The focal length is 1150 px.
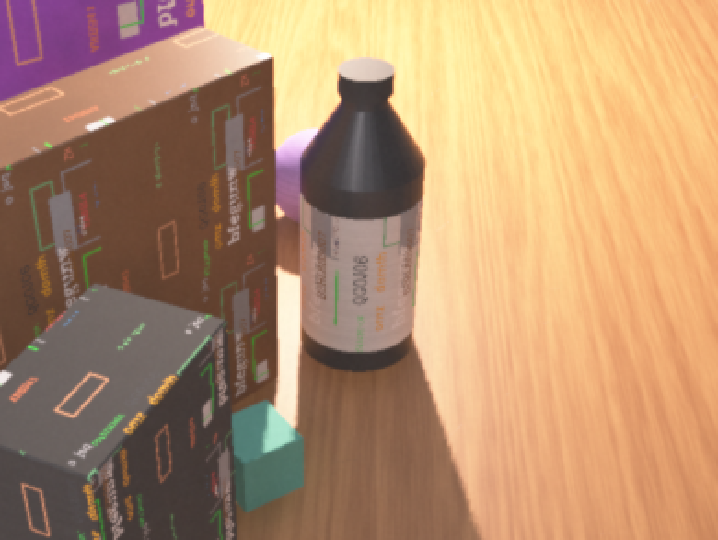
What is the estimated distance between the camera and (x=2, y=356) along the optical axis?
508 mm

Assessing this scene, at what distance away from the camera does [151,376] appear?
1.342 feet

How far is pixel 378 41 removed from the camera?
108.8 centimetres

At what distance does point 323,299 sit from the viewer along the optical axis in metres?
0.663

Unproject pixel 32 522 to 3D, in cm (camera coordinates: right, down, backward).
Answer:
(-11.5, 8.8, -39.2)

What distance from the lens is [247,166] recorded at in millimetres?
582

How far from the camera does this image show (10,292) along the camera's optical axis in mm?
497

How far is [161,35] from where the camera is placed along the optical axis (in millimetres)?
778

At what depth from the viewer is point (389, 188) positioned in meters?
0.619

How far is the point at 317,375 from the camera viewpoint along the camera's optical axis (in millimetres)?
681
